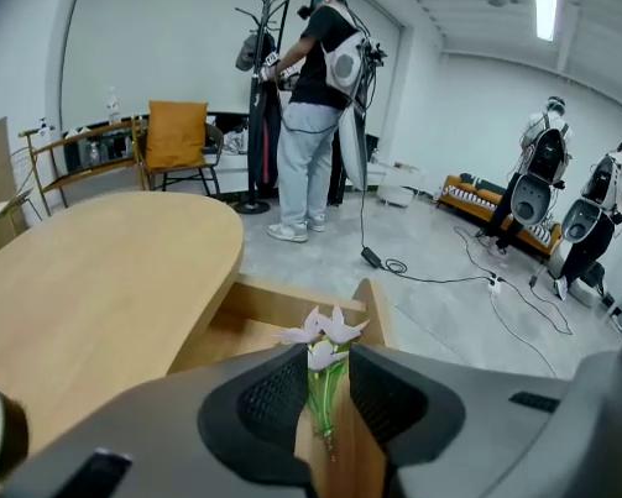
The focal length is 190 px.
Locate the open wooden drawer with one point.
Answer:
(294, 303)

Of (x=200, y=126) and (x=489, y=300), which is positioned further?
(x=200, y=126)

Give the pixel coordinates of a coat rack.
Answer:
(260, 52)

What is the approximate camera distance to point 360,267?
96.6 centimetres

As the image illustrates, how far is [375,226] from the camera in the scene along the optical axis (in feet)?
4.859

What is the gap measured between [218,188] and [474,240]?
7.847 ft

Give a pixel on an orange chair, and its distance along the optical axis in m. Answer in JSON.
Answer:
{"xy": [176, 137], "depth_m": 0.929}

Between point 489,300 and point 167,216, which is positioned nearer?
point 167,216

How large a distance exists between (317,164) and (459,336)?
115.5 cm

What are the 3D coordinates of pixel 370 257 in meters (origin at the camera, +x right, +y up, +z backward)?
(0.316, -0.046, -0.962)

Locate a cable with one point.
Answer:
[433, 281]

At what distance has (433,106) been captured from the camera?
233.8 cm

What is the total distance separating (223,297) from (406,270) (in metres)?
1.058

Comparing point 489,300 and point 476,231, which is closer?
point 489,300

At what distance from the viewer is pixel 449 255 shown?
1224mm

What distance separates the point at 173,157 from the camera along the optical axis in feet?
3.045

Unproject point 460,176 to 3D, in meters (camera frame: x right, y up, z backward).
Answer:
(2.396, 1.216, -2.381)

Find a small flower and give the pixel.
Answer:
[328,329]

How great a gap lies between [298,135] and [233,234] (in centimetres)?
85.1

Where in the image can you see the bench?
[83,298]

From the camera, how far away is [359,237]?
4.157 feet

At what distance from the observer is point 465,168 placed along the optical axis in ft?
7.655

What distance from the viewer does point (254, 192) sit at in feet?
4.669
